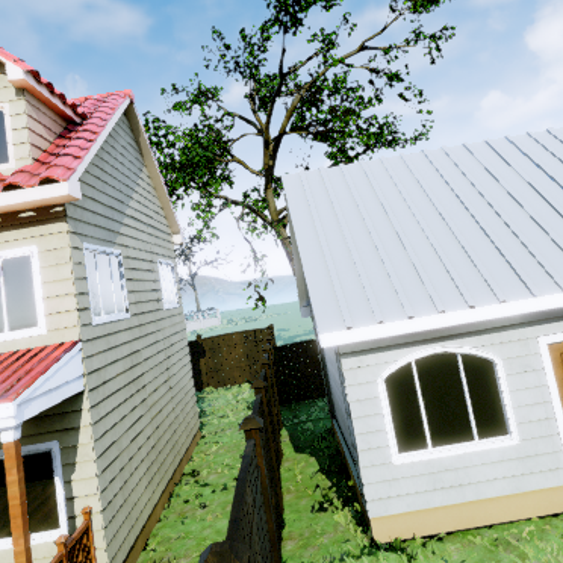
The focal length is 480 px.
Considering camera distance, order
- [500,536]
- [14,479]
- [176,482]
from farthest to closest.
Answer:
[176,482] → [500,536] → [14,479]

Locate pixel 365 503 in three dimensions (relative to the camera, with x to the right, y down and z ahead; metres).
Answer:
(1.30, 3.42, 8.12)

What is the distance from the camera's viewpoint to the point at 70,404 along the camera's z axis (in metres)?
7.58

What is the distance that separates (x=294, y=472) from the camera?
37.8 feet

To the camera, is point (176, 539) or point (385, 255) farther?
point (176, 539)

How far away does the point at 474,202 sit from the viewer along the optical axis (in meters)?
9.41

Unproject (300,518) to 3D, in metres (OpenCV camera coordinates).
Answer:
(0.32, 4.22, 9.37)

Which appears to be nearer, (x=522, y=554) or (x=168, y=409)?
(x=522, y=554)

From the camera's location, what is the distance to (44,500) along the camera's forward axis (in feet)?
25.1

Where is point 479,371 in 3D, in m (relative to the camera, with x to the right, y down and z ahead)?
(3.15, 1.38, 8.06)

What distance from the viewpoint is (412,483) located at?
7998mm

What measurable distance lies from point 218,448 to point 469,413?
8162mm

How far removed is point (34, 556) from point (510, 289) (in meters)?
8.21

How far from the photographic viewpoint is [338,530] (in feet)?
28.7

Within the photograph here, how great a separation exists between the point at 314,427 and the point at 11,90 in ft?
37.7

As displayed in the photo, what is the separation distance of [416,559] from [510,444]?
2.22 meters

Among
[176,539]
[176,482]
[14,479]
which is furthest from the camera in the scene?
[176,482]

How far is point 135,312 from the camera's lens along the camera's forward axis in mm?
10524

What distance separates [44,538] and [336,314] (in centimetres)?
546

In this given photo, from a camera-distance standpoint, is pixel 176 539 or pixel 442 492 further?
pixel 176 539

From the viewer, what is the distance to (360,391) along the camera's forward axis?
26.2 ft

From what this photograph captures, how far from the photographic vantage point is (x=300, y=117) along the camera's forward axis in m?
26.1

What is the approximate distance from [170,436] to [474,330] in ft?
24.7
